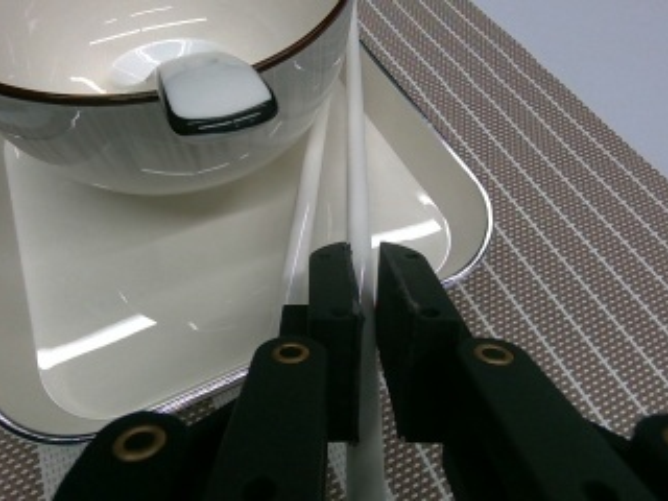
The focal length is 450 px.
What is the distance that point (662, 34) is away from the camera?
0.230 metres

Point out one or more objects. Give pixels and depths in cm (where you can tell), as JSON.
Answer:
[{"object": "white spoon", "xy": [205, 94], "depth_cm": 7.3}, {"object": "single white chopstick", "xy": [358, 157]}, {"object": "bowl", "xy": [92, 115], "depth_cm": 9.3}, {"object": "square cream plate", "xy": [140, 345], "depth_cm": 13.1}]

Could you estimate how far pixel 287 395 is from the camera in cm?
6.1

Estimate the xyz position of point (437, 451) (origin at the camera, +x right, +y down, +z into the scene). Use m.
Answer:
(0.025, 0.050, 0.112)

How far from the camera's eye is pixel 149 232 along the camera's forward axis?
15.1cm

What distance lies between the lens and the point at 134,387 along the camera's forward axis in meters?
0.125

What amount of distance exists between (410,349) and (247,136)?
0.067 m

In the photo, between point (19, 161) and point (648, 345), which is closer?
point (648, 345)

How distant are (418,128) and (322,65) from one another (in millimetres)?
57

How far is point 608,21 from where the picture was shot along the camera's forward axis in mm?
234

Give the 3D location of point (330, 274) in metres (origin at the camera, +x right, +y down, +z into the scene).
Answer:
(-0.001, 0.005, 0.090)

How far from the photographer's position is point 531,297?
0.485ft

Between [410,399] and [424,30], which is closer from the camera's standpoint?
[410,399]

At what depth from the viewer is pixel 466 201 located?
0.493 feet

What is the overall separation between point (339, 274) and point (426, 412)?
1.18 inches

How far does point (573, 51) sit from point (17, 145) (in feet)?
0.765

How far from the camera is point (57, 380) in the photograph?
0.407 ft

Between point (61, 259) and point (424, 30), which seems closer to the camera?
point (61, 259)
